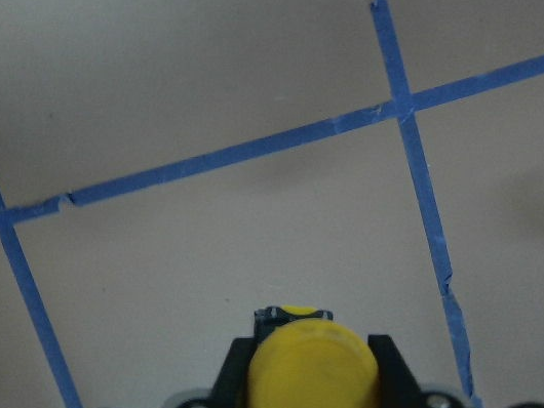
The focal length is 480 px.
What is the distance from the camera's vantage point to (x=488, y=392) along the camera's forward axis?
0.977ft

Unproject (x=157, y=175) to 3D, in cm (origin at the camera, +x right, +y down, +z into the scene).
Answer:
(-6.6, -1.6, 27.4)

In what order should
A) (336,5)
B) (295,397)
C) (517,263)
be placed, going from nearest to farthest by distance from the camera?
(295,397) → (336,5) → (517,263)

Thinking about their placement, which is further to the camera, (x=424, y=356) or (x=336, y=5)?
(x=424, y=356)

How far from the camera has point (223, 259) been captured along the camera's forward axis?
28.2cm

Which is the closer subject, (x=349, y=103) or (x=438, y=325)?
(x=349, y=103)

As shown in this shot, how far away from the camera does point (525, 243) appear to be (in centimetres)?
28.1

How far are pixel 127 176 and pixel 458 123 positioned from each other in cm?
19.0

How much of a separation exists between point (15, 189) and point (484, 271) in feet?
0.913

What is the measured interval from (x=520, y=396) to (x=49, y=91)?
335 millimetres

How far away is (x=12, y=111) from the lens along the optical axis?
0.267 meters

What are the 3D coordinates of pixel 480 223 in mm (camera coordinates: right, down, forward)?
(122, 12, 279)

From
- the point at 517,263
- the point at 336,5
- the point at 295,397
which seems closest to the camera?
the point at 295,397

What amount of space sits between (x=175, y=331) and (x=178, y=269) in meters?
0.039

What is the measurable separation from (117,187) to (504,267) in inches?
9.13

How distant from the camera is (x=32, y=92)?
0.871ft

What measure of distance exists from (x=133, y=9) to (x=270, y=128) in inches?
3.86

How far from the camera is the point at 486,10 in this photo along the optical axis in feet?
0.848

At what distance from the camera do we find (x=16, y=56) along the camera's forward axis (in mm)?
262

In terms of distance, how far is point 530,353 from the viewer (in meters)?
0.293

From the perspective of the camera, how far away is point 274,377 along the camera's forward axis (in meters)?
0.127

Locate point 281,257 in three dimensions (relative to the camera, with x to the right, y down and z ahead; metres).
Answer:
(0.006, 0.032, 0.282)
